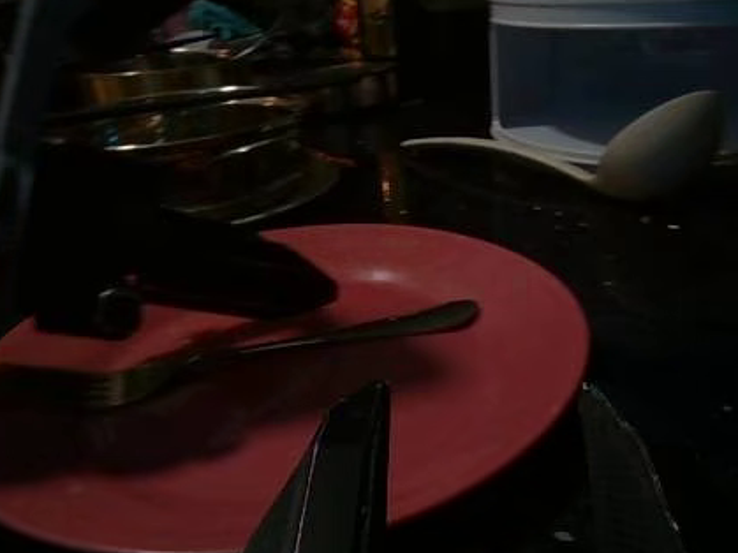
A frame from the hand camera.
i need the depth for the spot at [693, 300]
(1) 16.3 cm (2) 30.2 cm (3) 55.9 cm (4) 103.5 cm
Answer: (2)
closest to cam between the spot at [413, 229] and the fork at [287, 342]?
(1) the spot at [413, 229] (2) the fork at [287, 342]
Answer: (2)
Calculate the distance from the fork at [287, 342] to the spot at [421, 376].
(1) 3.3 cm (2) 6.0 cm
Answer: (2)
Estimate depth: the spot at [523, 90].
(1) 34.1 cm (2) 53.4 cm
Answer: (2)
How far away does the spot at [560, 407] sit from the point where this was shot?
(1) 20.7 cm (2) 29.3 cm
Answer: (1)
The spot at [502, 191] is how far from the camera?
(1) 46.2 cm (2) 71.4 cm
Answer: (1)
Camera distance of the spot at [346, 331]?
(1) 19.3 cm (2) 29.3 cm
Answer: (2)
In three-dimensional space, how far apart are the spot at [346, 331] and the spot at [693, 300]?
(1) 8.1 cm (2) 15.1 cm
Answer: (2)
